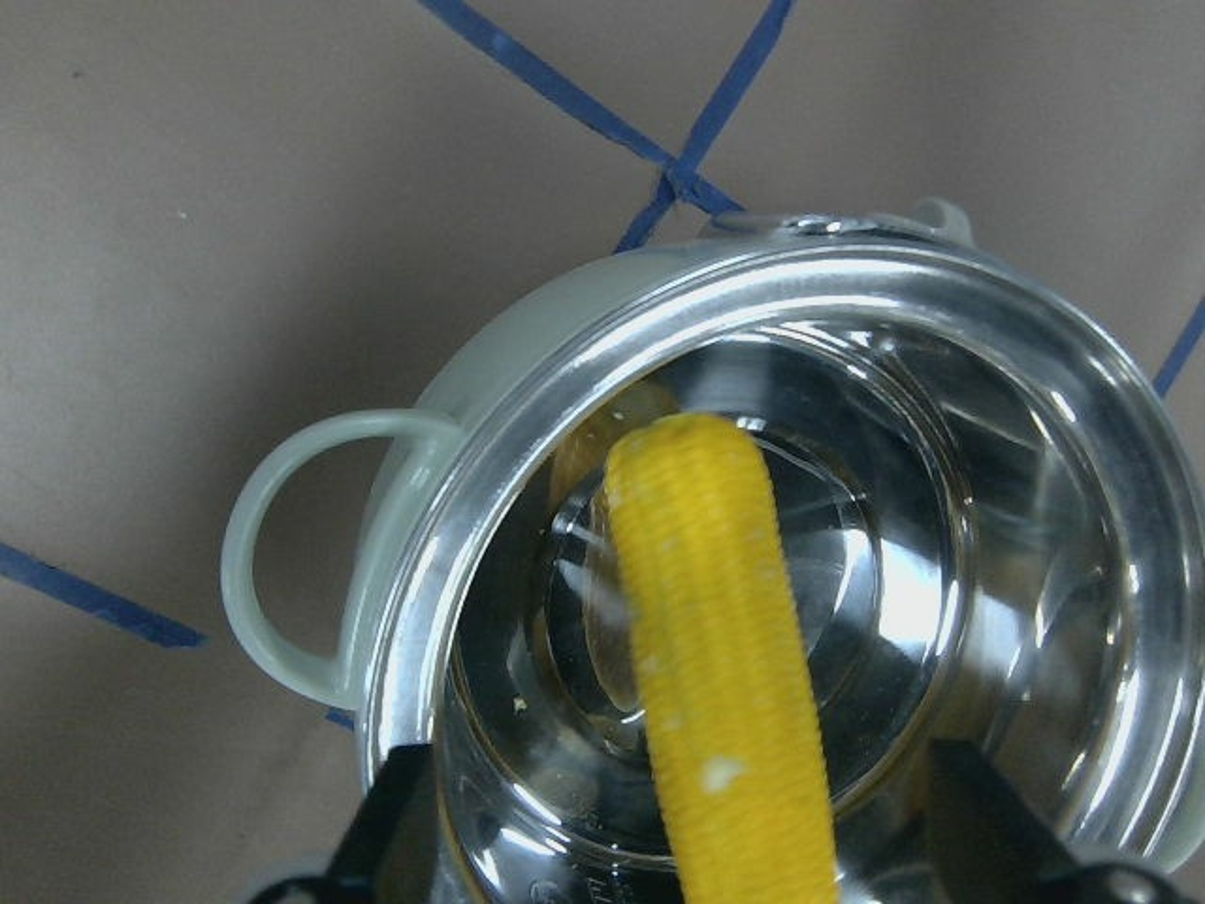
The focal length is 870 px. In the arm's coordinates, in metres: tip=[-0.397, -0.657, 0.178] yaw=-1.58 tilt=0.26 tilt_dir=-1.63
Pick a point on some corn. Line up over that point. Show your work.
Corn: pixel (718, 641)
Going straight down, the gripper lands at: (543, 577)
Offset right in the image ~ 0.032 m
Offset up in the image ~ 0.000 m
Image right, in the arm's axes = (cos(yaw), sin(yaw)) = (cos(-1.58), sin(-1.58)) = (-0.009, -1.000)
Image up, in the arm's axes = (-sin(yaw), cos(yaw)) = (1.000, -0.009)
Move = offset right * image right + offset up * image up = 0.032 * (-0.009, -1.000) + 0.000 * (1.000, -0.009) = (0.000, -0.032) m
Target = tip + move = (-0.397, -0.657) + (0.000, -0.032) = (-0.397, -0.689) m
Distance to move = sqrt(0.000**2 + (-0.032)**2) = 0.032 m
Lined up to begin with (within 0.02 m)? 0.032 >= 0.02, so no
